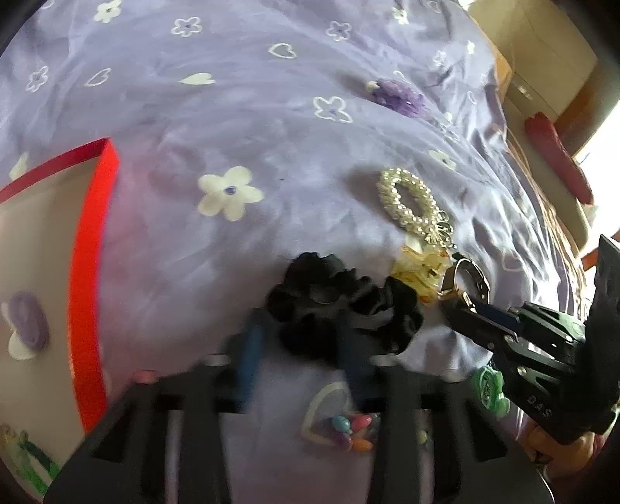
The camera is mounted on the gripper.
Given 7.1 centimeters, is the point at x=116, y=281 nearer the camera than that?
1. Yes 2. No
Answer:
2. No
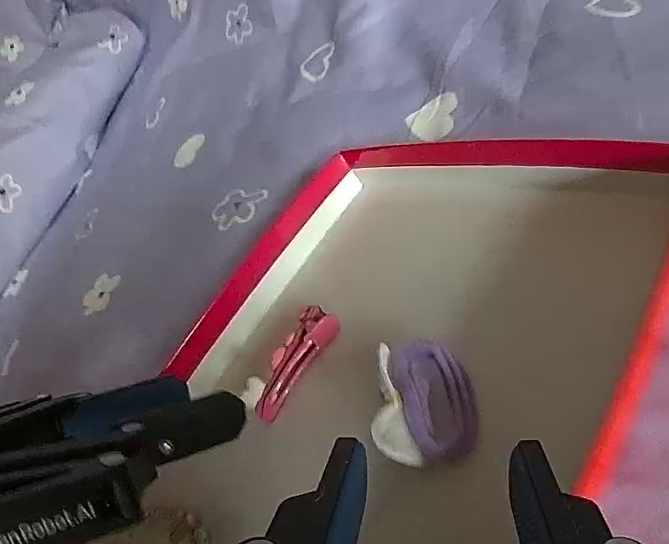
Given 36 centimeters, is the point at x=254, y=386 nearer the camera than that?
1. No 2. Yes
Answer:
2. Yes
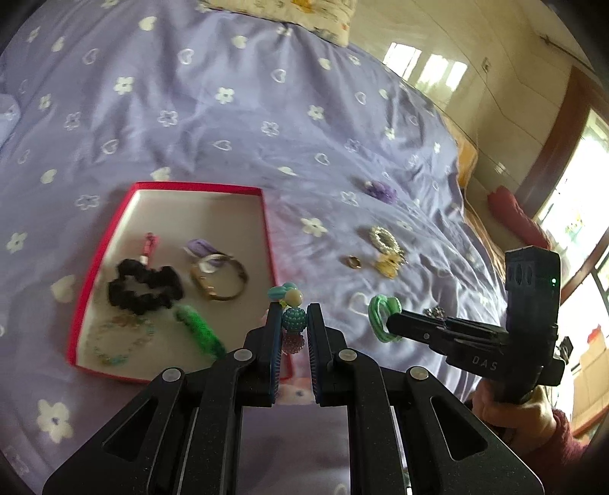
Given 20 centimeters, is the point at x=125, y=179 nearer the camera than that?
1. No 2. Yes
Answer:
1. No
